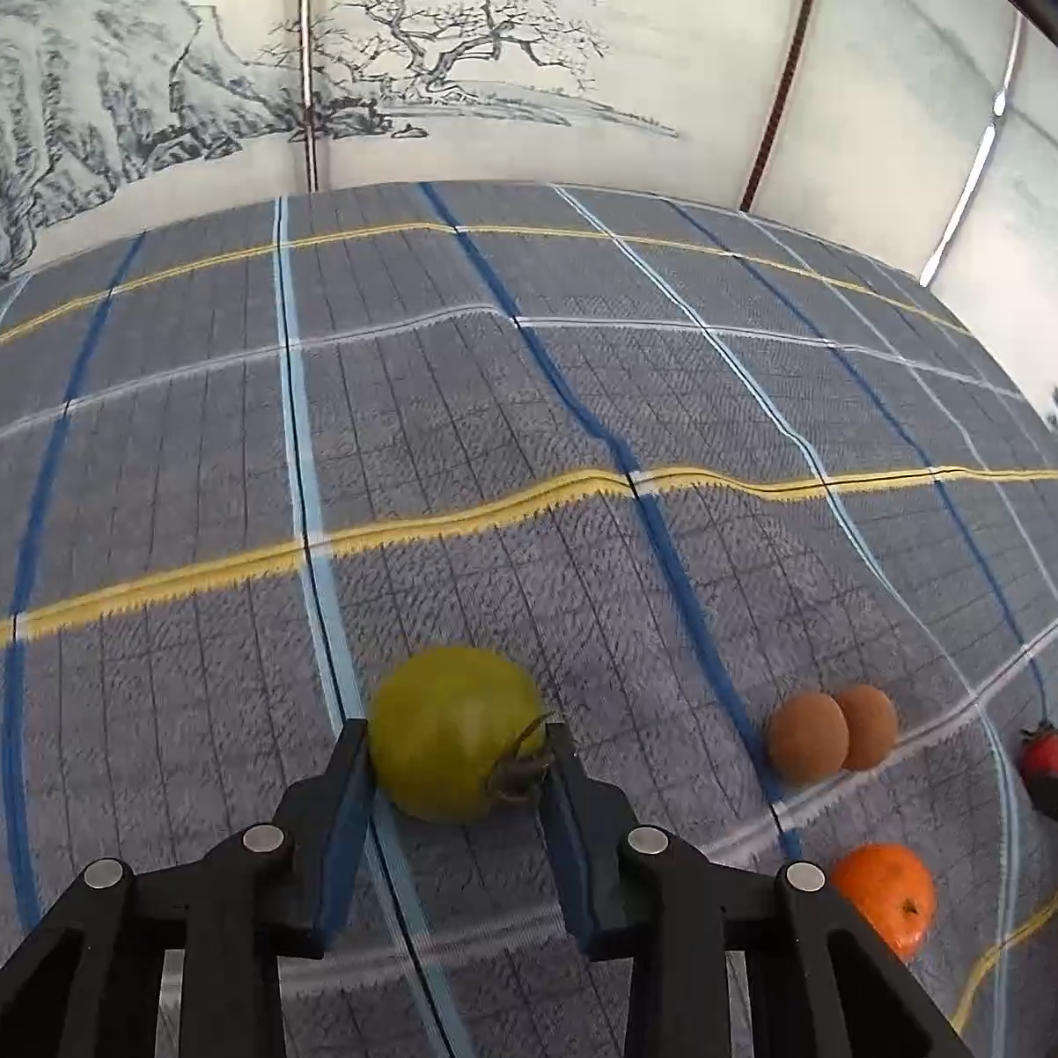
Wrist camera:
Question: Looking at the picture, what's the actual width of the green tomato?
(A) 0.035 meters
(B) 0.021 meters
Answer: (A) 0.035 meters

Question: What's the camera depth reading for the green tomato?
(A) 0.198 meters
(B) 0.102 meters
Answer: (B) 0.102 meters

